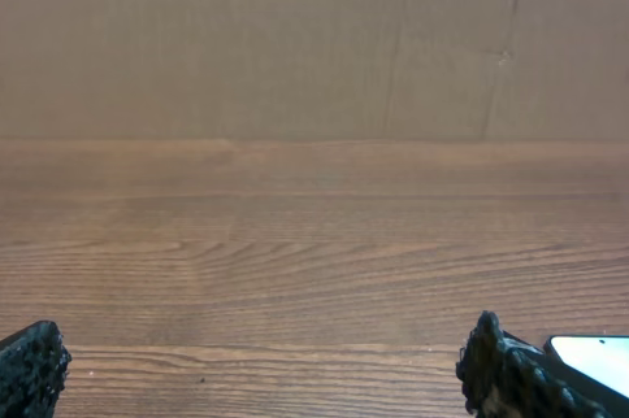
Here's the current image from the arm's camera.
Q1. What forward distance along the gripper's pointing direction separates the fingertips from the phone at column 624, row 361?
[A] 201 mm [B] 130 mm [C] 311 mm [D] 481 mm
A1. B

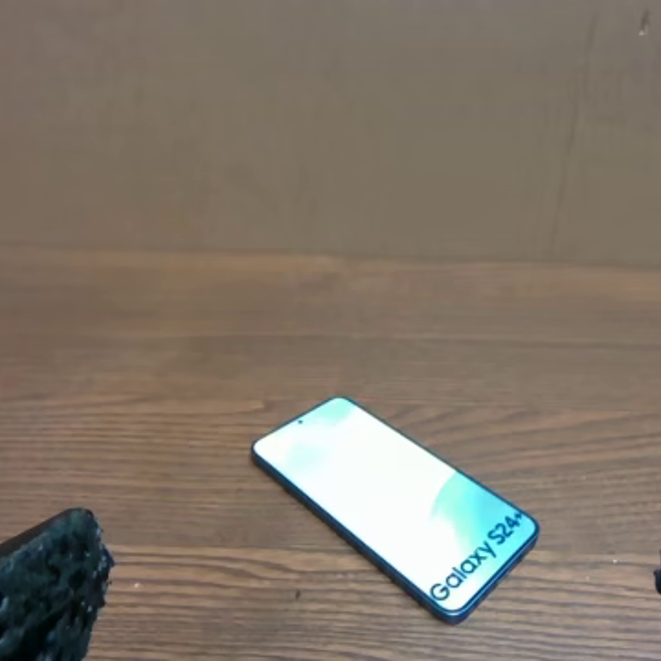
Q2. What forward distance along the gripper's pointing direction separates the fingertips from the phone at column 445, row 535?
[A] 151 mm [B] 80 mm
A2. A

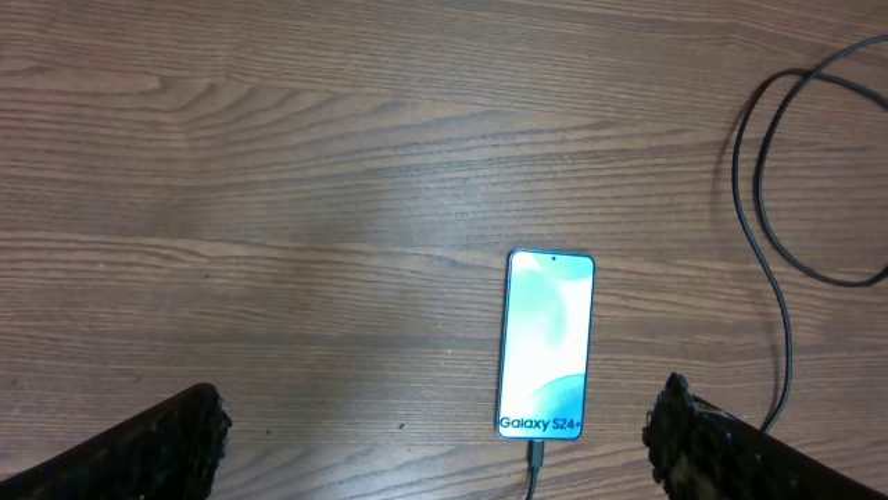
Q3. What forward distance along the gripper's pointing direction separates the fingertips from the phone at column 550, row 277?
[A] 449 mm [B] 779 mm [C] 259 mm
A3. C

